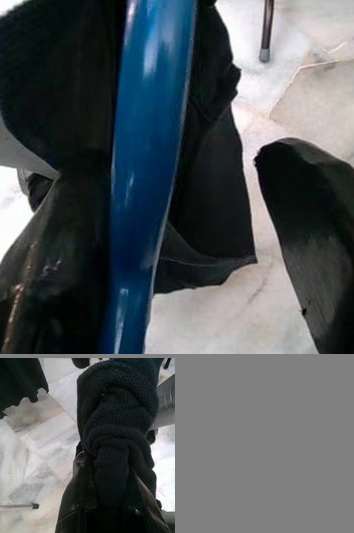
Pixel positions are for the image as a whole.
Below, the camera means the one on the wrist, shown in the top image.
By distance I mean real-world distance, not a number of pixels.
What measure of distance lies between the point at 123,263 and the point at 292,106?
3.074 ft

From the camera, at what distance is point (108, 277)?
2.66 inches

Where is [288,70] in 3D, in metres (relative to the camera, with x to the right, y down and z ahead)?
(0.272, -0.260, 0.988)

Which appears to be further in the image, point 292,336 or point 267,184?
point 292,336

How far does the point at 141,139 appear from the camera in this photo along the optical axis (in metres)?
0.065

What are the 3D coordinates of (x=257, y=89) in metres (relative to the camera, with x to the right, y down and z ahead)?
(0.192, -0.209, 0.968)

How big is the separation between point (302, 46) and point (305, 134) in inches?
10.06

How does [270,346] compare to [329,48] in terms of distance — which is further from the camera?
[329,48]

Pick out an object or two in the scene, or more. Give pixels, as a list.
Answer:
- blue plastic hanger [145, 143]

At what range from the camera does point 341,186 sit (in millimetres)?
72

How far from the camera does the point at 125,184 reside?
6.6cm

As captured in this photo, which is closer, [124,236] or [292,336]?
[124,236]

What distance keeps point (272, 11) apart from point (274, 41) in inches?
3.04

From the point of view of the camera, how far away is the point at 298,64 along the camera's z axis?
99.4 cm

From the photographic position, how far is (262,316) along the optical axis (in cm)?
75.4

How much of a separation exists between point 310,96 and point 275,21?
24.4cm

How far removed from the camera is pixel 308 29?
1037mm

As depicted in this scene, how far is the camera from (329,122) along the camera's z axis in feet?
3.036
